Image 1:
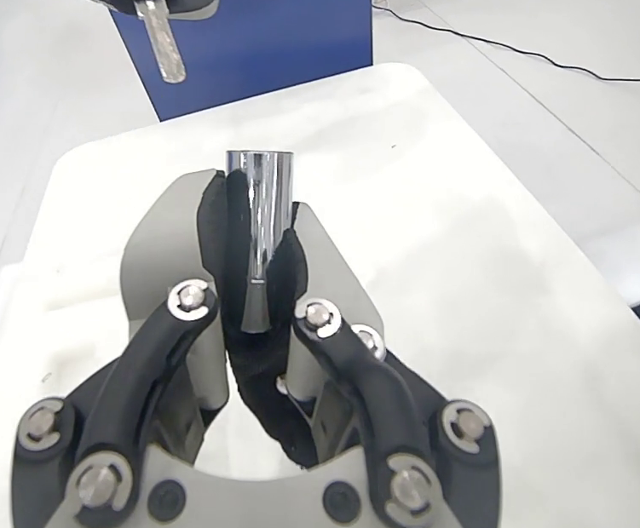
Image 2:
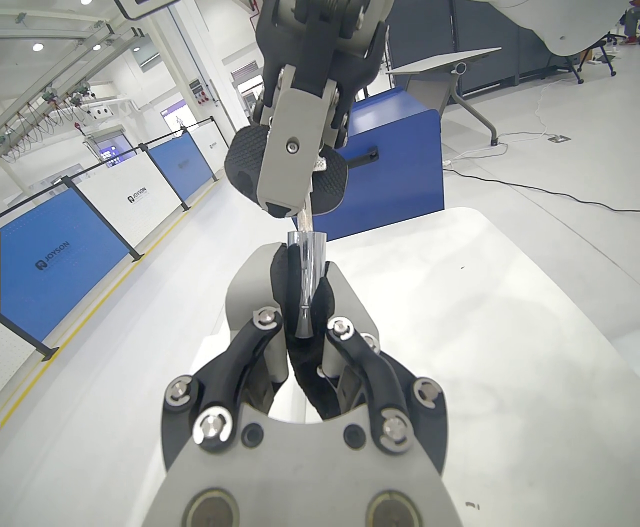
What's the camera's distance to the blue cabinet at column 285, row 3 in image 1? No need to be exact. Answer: The depth is 57 cm.
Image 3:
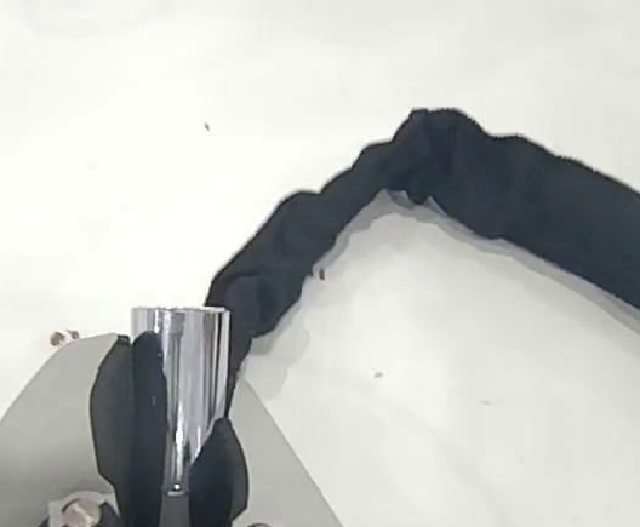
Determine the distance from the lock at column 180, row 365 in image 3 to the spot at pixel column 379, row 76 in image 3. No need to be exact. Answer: ~19 cm
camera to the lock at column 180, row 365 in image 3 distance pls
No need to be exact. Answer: It's about 11 cm away.
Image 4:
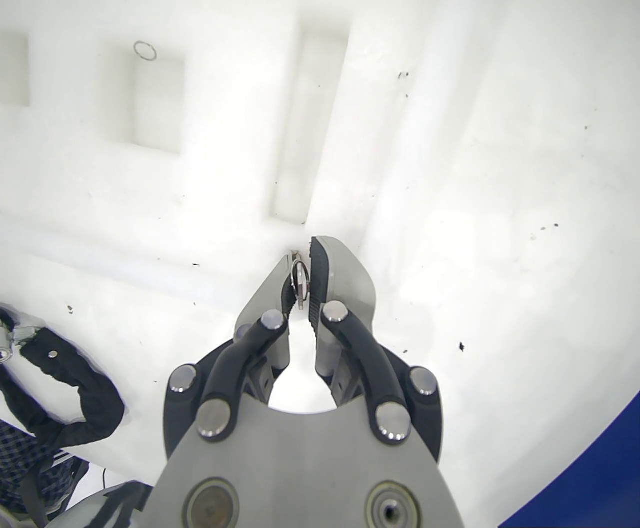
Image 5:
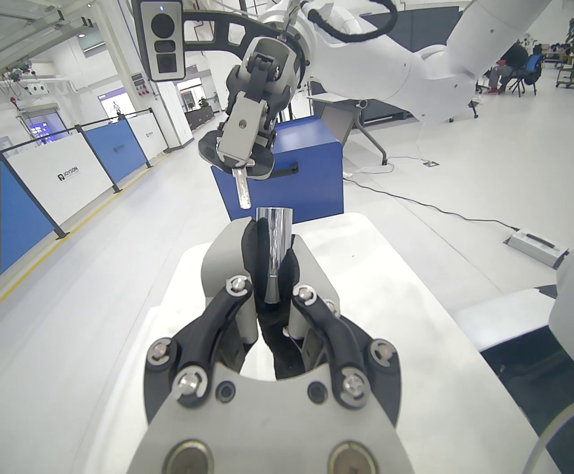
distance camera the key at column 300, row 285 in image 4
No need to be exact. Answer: It's about 12 cm away.
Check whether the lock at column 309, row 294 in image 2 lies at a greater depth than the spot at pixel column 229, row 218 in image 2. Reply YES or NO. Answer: NO.
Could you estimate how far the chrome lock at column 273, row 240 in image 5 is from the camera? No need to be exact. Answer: It's 11 cm away.
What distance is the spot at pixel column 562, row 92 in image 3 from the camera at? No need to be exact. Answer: About 27 cm from the camera.
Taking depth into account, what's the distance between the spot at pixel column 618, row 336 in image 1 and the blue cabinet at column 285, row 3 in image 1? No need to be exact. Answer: ~58 cm
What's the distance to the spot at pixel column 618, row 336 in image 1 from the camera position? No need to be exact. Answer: It's about 36 cm away.
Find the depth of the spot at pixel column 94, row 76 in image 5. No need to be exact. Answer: Maybe 451 cm.
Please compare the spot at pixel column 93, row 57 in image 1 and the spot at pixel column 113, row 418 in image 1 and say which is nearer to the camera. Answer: The spot at pixel column 113, row 418 in image 1, I think.
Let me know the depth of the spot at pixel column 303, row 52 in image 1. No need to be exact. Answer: Approximately 64 cm.
